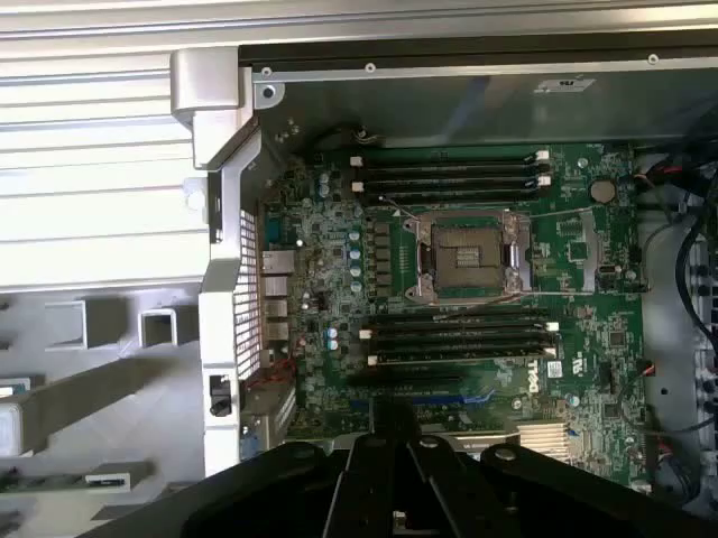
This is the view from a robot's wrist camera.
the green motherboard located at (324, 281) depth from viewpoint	36.5 centimeters
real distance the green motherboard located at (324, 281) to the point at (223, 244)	14.7 centimeters
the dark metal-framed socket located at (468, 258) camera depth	35.9 centimeters
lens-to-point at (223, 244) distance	22.6 centimeters
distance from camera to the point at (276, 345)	34.9 centimeters
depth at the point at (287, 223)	36.5 centimeters
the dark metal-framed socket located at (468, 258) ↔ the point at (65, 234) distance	34.2 centimeters
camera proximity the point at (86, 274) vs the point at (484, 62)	the point at (484, 62)
